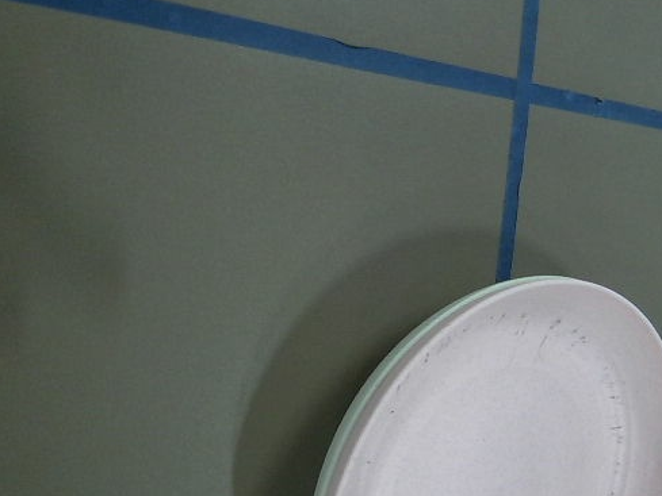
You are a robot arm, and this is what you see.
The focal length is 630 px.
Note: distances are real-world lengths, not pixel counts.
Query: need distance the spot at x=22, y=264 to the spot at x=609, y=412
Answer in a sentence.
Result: My estimate is 0.292m.
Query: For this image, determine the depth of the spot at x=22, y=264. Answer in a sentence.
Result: It's about 0.217m away.
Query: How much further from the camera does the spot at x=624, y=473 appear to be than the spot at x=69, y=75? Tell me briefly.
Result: About 0.124m.
